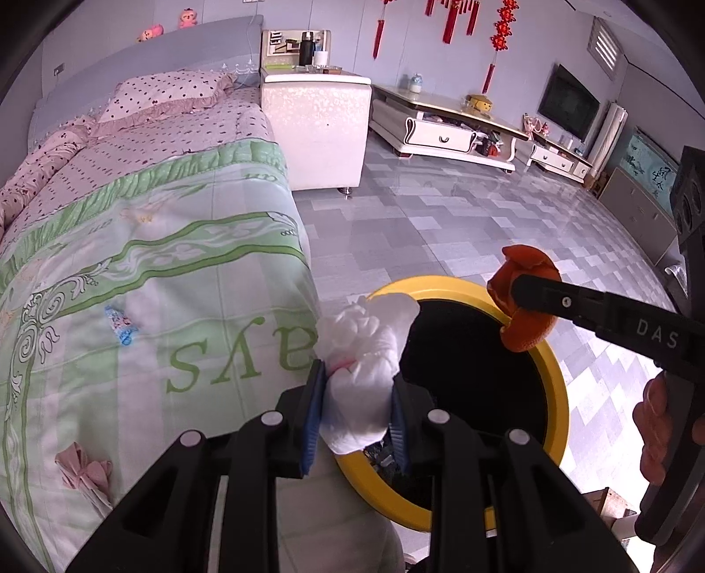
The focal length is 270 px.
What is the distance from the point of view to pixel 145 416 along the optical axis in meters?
0.184

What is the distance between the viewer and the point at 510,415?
10.70 inches

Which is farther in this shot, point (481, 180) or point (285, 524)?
point (481, 180)

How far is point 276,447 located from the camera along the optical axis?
0.067 meters

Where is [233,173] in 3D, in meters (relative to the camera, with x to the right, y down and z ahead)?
(-0.230, -0.246, 0.446)

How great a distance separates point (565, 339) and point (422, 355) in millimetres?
1057

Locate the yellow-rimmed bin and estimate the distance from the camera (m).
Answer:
(560, 388), 0.233 m

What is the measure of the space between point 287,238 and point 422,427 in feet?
1.051

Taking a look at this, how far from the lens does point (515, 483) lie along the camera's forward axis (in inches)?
1.79

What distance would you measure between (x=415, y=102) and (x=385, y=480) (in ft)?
6.370

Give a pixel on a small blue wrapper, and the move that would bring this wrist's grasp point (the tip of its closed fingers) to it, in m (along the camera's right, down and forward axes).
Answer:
[120, 324], offset (-0.276, -0.006, 0.103)

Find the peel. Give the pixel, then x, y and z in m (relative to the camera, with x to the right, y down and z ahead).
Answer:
[528, 330], at (0.103, 0.017, 0.134)

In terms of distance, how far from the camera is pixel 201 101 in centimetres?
89.5

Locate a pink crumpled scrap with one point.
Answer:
(86, 470)

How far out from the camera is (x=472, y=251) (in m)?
1.163

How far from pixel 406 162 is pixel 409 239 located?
915mm

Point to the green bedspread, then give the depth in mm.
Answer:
[176,265], 295 mm

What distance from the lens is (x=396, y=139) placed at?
1715 millimetres

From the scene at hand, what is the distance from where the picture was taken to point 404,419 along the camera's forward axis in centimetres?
7.8

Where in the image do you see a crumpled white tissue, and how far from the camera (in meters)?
(366, 353), 0.106 meters

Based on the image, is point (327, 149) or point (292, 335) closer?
point (292, 335)

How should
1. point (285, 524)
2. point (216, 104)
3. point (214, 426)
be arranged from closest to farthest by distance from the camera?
point (285, 524)
point (214, 426)
point (216, 104)

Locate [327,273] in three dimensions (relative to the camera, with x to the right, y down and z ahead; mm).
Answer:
(-89, -94, 958)
